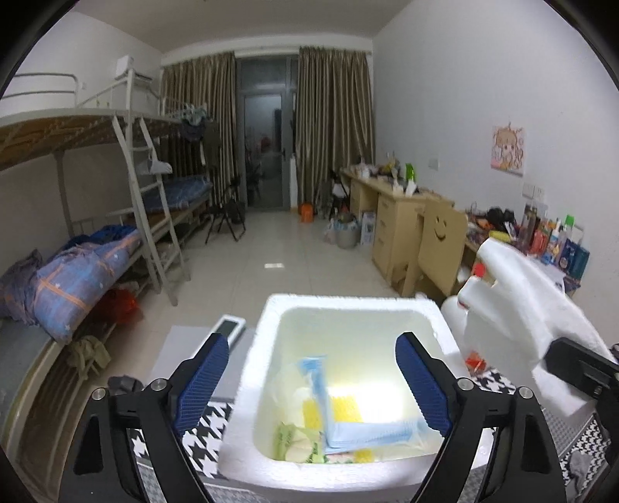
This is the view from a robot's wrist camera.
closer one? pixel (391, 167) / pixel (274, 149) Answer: pixel (391, 167)
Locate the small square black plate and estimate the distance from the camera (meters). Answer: no small square black plate in this image
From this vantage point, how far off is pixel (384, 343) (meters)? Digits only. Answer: 0.23
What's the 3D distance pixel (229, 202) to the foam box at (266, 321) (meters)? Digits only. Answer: 2.79
